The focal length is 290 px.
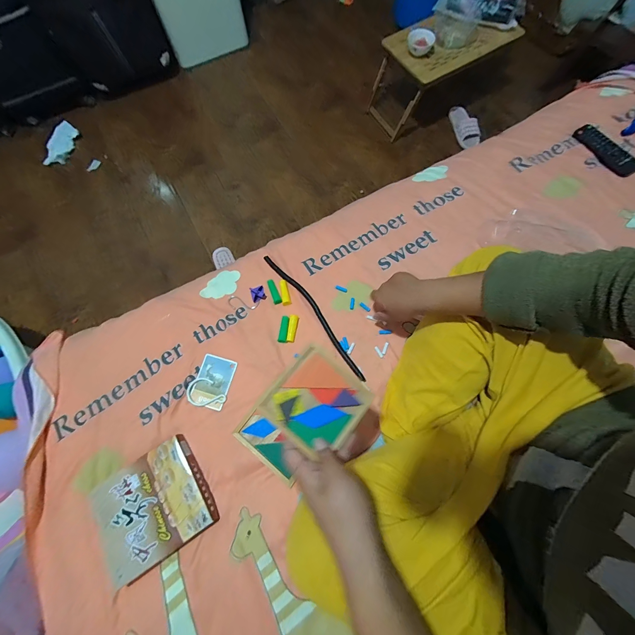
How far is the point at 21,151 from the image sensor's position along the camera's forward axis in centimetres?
145.2

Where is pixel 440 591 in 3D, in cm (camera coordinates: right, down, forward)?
(13.6, 30.3, 32.0)

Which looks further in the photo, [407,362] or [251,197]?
[251,197]

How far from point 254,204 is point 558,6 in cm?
169.9

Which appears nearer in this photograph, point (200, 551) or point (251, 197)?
point (200, 551)

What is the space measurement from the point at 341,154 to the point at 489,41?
0.709 m

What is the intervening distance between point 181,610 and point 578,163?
125.1 centimetres

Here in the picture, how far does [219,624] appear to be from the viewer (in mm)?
456

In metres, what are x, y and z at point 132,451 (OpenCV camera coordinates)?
(-0.346, 0.251, 0.540)

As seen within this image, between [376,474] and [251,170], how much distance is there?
1.327 metres

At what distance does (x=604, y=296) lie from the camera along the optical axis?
0.303 metres

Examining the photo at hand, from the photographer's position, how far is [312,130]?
1.462 m

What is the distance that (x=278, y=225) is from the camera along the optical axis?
1258 mm

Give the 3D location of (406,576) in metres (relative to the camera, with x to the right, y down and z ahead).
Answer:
(0.095, 0.278, 0.310)

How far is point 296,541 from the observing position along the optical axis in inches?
13.87

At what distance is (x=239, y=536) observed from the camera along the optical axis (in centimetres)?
49.4

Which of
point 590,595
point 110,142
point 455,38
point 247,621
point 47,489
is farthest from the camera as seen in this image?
point 110,142

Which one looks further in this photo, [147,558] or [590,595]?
[147,558]

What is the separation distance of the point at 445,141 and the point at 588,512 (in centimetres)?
151.8

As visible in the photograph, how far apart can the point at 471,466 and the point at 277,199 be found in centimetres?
120.6

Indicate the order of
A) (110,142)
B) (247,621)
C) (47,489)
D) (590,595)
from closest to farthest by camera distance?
1. (590,595)
2. (247,621)
3. (47,489)
4. (110,142)

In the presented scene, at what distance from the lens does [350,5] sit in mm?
1808

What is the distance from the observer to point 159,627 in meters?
0.448
